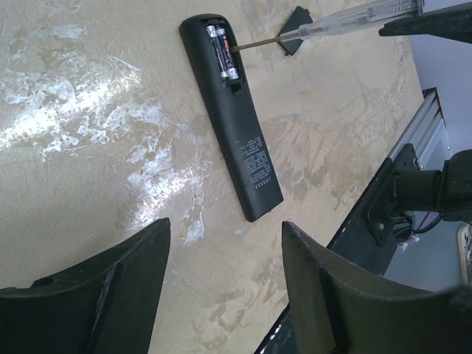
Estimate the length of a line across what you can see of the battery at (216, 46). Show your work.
Real span: about 4.5 cm
Opposite edges: (210, 25), (227, 79)
Span in pixels = sqrt((227 - 210)^2 + (79 - 25)^2) = 57 px
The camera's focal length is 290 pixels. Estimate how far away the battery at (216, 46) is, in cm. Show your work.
Distance from the camera = focal length * real span / span in pixels = 290 * 4.5 / 57 = 22.9 cm
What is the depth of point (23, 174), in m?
0.169
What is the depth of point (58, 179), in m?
0.181
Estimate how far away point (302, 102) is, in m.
0.334
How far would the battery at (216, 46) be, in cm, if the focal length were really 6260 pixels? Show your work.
Distance from the camera = focal length * real span / span in pixels = 6260 * 4.5 / 57 = 494.2 cm
